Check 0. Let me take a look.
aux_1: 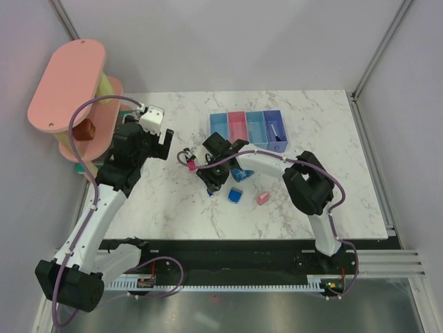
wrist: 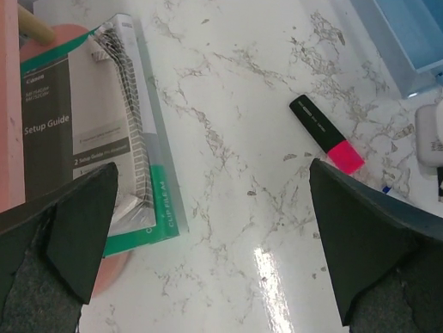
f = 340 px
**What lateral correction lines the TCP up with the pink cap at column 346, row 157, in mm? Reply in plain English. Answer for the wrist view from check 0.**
That's 143 millimetres to the right.

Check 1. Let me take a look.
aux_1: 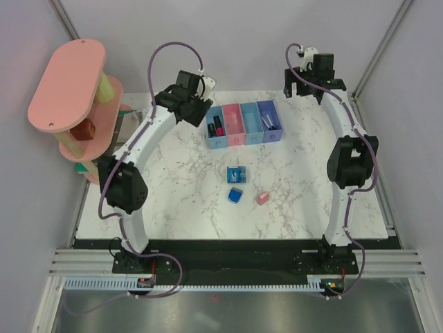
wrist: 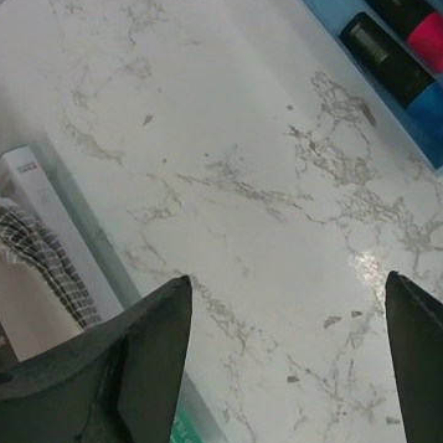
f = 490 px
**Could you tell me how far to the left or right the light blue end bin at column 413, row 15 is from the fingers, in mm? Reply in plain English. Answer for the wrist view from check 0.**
Roughly 237 millimetres to the right.

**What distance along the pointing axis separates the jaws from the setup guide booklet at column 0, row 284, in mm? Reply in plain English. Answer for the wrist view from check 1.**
142 millimetres in the pointing direction.

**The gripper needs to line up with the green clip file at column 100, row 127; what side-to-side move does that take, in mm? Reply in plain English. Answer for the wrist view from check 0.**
Should be 140 millimetres to the left.

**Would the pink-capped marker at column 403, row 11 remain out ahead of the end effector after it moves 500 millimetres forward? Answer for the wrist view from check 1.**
no

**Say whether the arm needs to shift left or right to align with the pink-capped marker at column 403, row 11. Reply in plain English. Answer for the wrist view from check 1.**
From what I can see, right.

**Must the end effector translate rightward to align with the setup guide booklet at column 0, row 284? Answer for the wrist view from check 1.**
no

